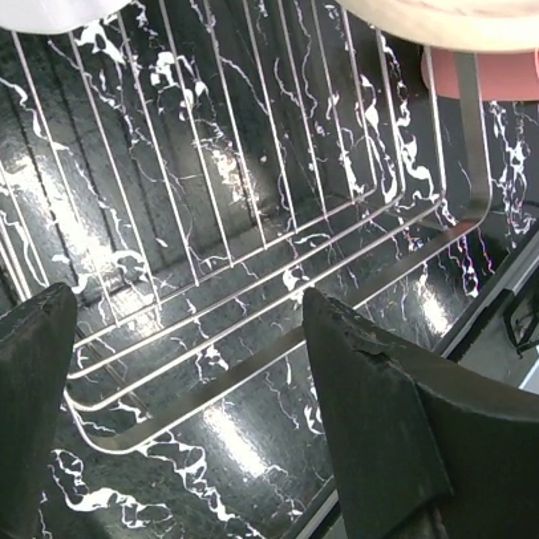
Operator: After a 400mm push forward along its pointing axis, is the end effector still shy of the small pink cup near column 523, row 82?
a: No
b: Yes
Robot: a: No
Operator: Range to the dish rack near column 217, row 161?
a: 367mm
b: 236mm
Robot: a: 367mm
Operator: Which way should I jog the tool to line it up with the small pink cup near column 523, row 82, left or right?
a: right
b: left
Robot: a: right
Operator: Which direction and how far sideways to align the fingertips with the dish rack near column 217, row 161?
Robot: 15mm right
